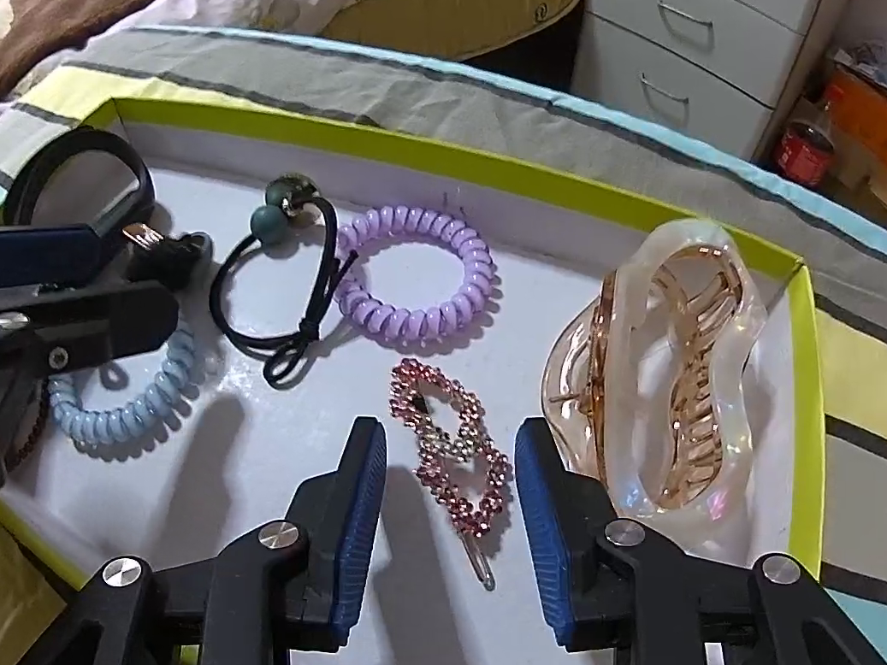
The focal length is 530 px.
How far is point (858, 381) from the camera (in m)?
0.149
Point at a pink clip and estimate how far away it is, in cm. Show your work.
Location: (451, 439)
Opposite edges: (423, 486), (498, 449)
Span in the image = √((498 - 423)² + (486 - 449)²) = 84 px
Actual span ≈ 2.2 cm
Depth = focal length × actual span / span in the image = 530 × 2.2 / 84 = 13.9 cm
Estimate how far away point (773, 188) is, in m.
0.205
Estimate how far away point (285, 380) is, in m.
0.145
